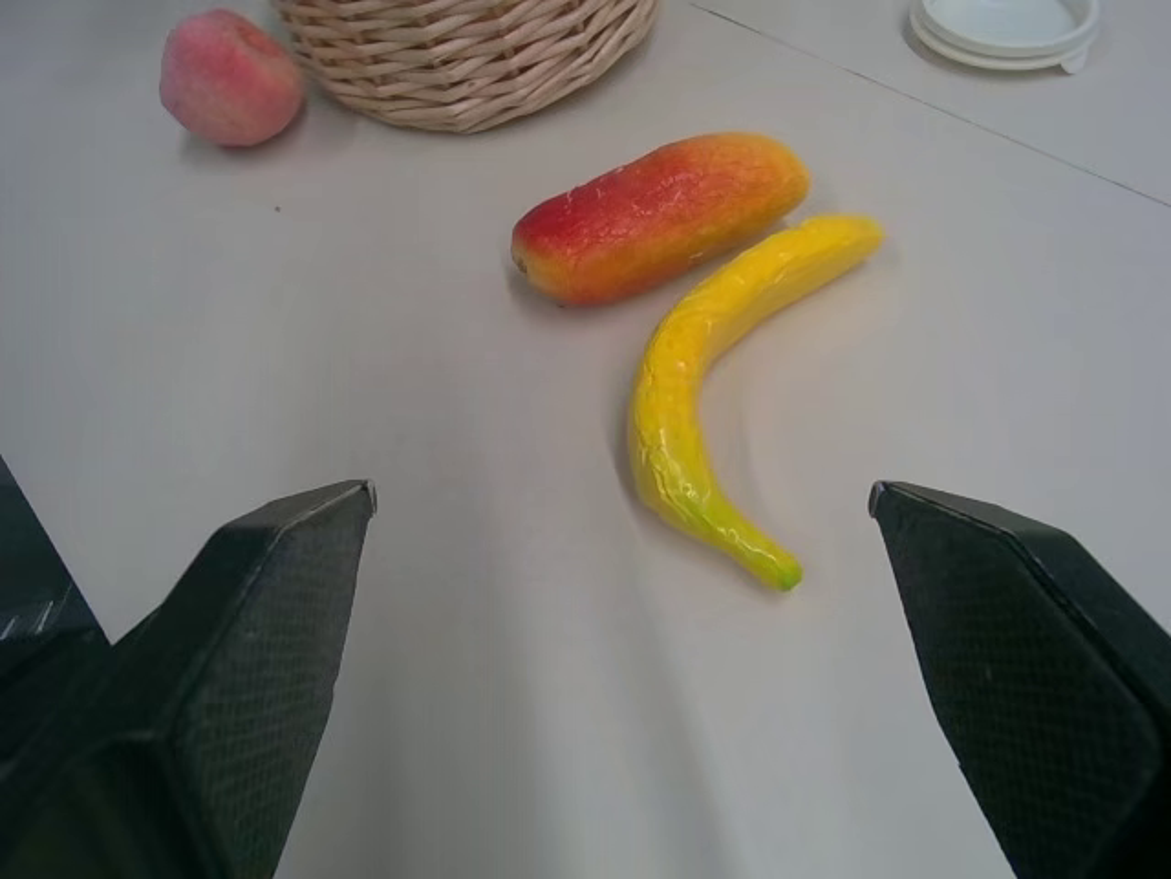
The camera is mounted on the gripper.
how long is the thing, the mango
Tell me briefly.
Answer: About 109 millimetres.
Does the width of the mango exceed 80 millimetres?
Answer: No
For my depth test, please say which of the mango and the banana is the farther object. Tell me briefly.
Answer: The farther one is the mango.
